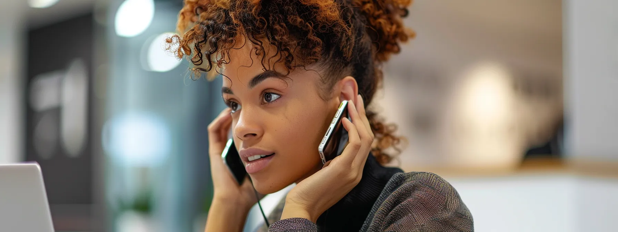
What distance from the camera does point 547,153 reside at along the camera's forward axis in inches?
113

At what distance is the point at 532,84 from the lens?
2961mm

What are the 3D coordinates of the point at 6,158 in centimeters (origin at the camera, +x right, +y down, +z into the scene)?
(-320, 45, 516)

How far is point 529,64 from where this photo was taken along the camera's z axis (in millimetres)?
2971

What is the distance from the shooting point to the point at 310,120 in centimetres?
103

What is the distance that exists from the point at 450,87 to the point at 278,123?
2.21 m

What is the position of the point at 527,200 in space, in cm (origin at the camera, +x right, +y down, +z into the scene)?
(117, 45, 262)

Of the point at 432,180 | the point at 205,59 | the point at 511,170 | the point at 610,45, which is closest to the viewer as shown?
the point at 432,180

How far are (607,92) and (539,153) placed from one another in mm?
701

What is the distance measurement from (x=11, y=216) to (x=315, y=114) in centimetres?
59

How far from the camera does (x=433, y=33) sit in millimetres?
3047

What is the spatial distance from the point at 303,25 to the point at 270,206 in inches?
90.4

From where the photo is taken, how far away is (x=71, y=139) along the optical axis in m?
5.64

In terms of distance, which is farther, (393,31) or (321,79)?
(393,31)

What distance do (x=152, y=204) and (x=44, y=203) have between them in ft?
10.5

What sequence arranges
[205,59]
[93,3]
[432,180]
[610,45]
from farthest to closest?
[93,3]
[610,45]
[205,59]
[432,180]

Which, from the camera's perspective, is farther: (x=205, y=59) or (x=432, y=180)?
(x=205, y=59)

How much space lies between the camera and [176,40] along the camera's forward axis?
3.61ft

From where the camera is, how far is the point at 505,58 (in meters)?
2.98

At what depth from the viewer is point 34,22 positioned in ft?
18.4

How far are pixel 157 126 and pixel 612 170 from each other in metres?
3.13

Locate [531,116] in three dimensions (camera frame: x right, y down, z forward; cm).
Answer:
(135, 1, 297)
